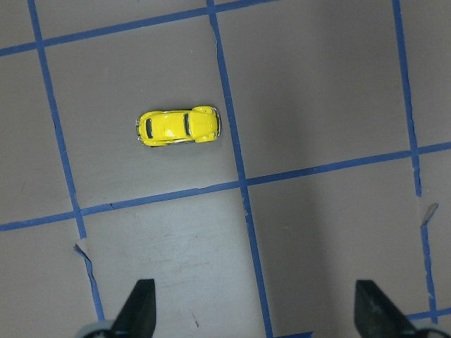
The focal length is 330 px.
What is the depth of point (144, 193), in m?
0.465
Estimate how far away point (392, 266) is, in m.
0.469
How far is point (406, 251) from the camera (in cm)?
46.6
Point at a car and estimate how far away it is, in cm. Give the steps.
Position in the image: (177, 127)
Edges: (136, 131), (220, 122)
Apparent size = sqrt((220 - 136)^2 + (131 - 122)^2) = 84 px
Actual size ≈ 11.3 cm
Distance from the camera = focal length * actual size / apparent size = 330 * 11.3 / 84 = 44.4 cm
